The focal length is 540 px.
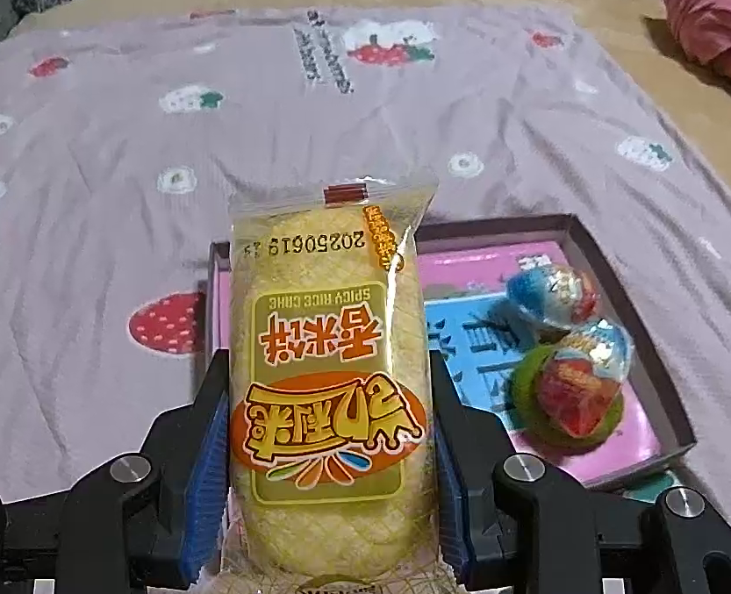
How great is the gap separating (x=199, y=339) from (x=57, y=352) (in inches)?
4.17

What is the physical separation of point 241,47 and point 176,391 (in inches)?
19.48

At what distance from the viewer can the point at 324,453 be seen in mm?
93

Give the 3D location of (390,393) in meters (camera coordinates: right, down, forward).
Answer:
(0.004, 0.017, 0.097)

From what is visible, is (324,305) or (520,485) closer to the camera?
(520,485)

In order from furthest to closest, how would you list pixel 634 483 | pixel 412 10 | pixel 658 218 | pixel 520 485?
pixel 412 10 → pixel 658 218 → pixel 634 483 → pixel 520 485

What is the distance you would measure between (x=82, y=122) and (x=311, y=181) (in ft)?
0.899

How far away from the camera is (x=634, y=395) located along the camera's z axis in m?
0.357

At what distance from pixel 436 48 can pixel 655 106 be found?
1.032 ft

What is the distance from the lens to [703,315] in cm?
40.8

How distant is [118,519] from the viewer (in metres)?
0.068

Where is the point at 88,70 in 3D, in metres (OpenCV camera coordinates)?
(-0.357, -0.283, 0.587)

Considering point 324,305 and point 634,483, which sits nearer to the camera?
point 324,305

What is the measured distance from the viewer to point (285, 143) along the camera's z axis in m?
0.506

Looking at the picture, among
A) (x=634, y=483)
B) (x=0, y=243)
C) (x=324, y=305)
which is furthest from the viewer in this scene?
(x=0, y=243)

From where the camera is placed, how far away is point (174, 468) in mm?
82

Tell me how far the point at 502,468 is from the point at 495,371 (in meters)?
0.295

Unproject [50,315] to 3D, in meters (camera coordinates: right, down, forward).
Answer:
(-0.236, 0.020, 0.360)

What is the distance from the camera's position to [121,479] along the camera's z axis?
0.076 meters

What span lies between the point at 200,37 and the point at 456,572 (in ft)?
2.450

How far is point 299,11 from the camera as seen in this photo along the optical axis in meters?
0.729

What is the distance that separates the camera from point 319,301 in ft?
0.345

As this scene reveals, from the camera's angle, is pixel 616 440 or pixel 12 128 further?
pixel 12 128
